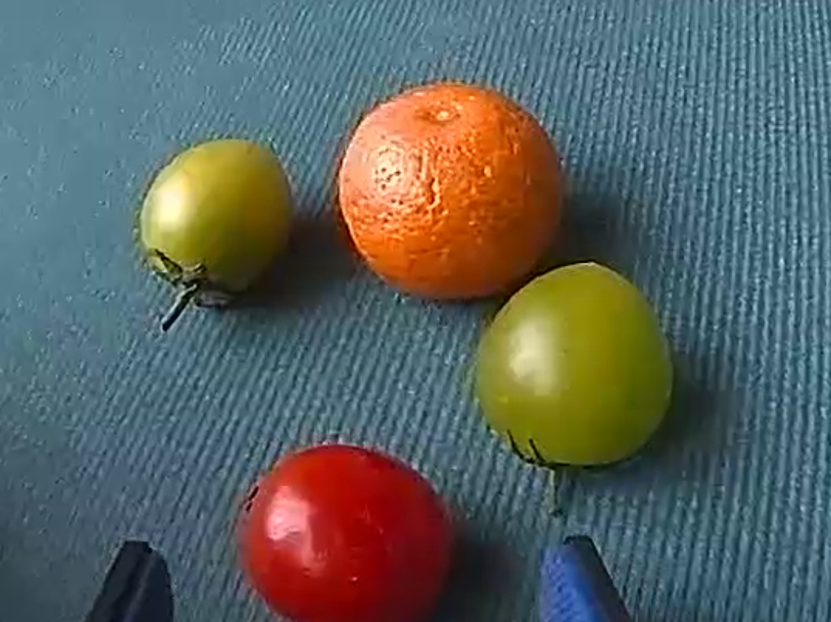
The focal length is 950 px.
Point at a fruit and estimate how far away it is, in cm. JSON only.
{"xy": [446, 174], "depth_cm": 15.6}
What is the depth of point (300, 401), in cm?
16.8
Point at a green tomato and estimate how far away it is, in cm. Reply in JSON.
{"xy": [576, 376], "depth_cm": 13.3}
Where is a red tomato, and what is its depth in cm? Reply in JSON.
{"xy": [344, 537], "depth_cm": 12.5}
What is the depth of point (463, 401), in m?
0.162
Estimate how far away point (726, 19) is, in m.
0.214
